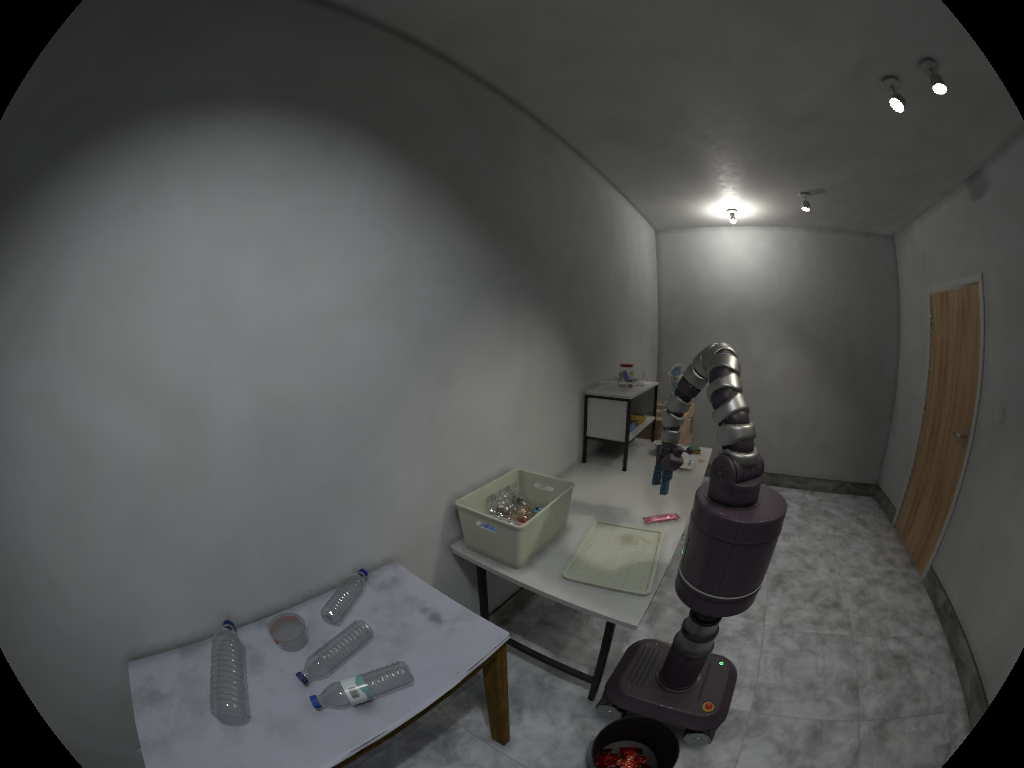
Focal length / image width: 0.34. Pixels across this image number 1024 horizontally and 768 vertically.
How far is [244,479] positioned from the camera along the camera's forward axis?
0.644 metres

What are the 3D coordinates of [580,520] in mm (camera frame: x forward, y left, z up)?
(1409, -297, -593)

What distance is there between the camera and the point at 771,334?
2721 mm

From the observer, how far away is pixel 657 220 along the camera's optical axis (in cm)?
297.7

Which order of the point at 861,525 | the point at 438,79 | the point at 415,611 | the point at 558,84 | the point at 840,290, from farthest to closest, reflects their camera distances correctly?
1. the point at 840,290
2. the point at 861,525
3. the point at 558,84
4. the point at 438,79
5. the point at 415,611

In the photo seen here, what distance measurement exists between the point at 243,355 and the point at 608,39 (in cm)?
157.9

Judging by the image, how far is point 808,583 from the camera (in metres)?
1.388

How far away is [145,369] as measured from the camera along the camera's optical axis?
43.8cm

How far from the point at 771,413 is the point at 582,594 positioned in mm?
3041

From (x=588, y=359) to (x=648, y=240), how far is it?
6.151 ft

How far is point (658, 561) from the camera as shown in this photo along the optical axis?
1066 millimetres

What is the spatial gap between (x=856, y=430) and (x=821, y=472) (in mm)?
572

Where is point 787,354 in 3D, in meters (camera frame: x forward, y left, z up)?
(2.639, -2.690, 0.288)

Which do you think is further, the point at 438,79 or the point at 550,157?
the point at 550,157

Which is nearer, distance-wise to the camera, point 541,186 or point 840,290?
point 541,186

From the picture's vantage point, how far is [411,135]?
91.6 centimetres

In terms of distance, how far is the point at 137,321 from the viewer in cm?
41.2

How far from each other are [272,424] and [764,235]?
395.3cm

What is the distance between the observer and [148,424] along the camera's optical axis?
17.60 inches

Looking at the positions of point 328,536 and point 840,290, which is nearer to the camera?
point 328,536

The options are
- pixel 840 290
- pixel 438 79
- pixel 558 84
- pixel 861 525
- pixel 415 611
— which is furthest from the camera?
pixel 840 290

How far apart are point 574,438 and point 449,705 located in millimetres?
1573

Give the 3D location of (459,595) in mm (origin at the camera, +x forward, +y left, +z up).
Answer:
(1294, 226, -911)
